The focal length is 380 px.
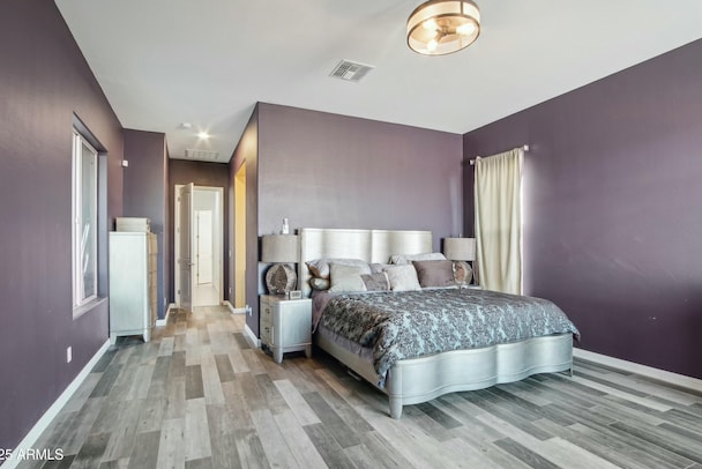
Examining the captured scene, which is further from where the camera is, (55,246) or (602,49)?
(602,49)

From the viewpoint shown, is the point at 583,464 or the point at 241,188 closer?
the point at 583,464

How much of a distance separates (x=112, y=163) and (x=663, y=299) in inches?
235

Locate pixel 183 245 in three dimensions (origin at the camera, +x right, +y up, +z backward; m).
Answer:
(-2.77, -0.18, -6.33)

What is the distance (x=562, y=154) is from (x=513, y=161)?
2.06ft

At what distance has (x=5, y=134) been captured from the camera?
199 cm

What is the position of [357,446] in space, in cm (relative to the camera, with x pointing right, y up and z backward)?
(4, -126, -229)

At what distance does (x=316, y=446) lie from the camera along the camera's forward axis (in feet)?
7.52

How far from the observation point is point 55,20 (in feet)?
8.62

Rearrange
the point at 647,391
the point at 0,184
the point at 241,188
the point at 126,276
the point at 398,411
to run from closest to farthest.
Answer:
the point at 0,184, the point at 398,411, the point at 647,391, the point at 126,276, the point at 241,188

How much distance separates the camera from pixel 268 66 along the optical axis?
3.52 meters

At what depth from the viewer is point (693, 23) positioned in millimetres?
2932

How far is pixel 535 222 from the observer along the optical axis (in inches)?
181

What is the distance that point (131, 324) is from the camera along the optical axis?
4.61 m

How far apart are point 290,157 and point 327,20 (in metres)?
1.96

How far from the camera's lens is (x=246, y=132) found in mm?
5324

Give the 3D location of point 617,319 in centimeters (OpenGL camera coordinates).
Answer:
(259, -82, -375)

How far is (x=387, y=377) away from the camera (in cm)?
267

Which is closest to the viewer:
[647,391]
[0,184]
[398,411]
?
[0,184]

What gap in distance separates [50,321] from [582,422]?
3.66 m

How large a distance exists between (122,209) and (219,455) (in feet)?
14.3

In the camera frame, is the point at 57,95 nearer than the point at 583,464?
No

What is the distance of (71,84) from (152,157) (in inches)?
106
